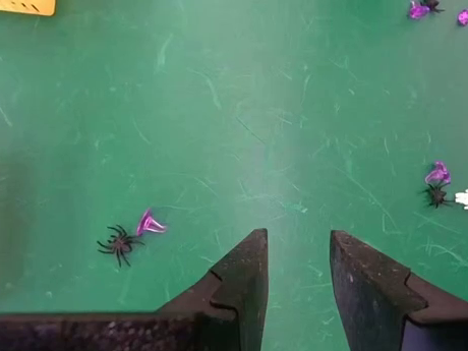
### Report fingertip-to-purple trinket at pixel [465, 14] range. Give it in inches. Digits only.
16.2

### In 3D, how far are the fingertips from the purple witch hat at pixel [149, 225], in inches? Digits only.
7.8

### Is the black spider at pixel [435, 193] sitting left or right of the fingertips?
right

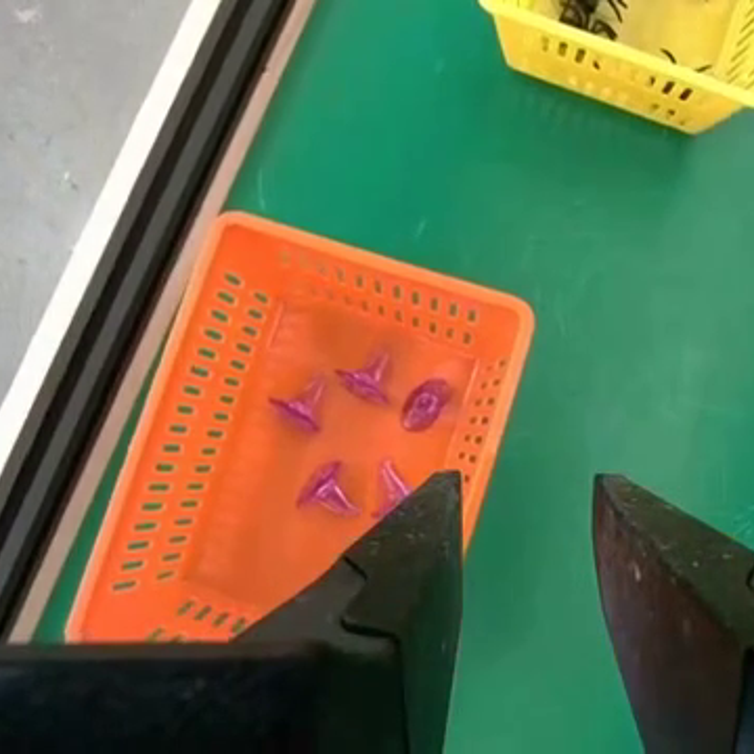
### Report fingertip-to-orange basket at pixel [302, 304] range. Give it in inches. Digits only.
7.4

